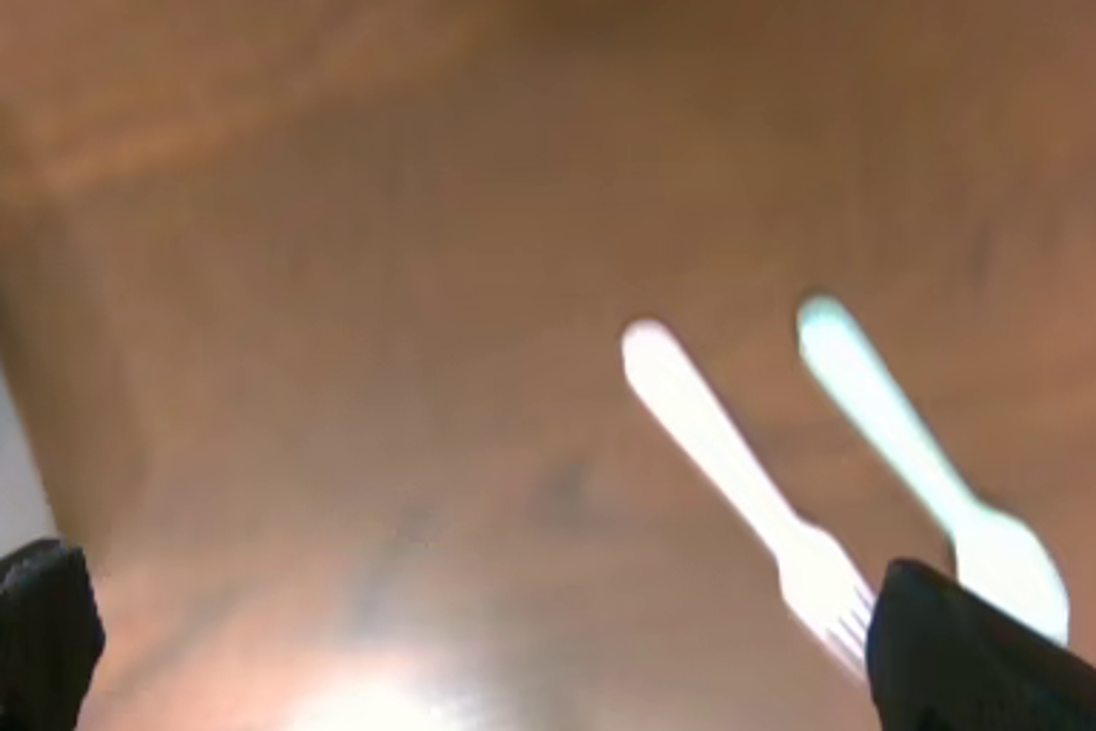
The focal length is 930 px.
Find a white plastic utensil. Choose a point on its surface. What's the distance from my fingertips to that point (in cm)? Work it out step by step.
Where the fingertips would meet: at (466, 627), depth ≈ 9.5 cm
White plastic utensil: at (1006, 563), depth ≈ 37.8 cm
Ahead = object depth - fingertip depth = 37.8 - 9.5 = 28.3 cm
Right of the fingertips ≈ 22.2 cm
Down from the fingertips ≈ 7.9 cm
Total distance = √(ahead² + right² + down²) = √(28.3² + 22.2² + 7.9²) = 36.8 cm
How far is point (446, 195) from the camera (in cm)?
40.2
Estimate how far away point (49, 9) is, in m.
0.415
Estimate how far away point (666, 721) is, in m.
0.380
